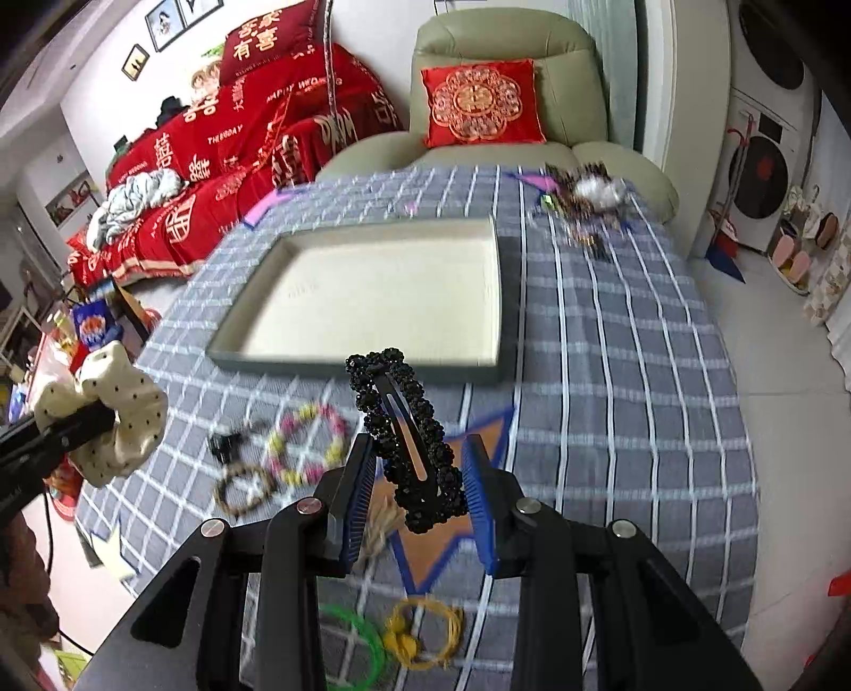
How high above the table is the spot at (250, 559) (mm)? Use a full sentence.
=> Measured up from the table, the spot at (250, 559) is at 158 mm.
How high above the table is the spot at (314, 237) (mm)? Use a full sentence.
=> Relative to the table, the height of the spot at (314, 237) is 22 mm.
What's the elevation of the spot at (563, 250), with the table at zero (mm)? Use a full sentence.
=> The spot at (563, 250) is 0 mm above the table.
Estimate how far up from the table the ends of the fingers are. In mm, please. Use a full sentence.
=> To bring its tips level with the table, the hand must descend 104 mm.
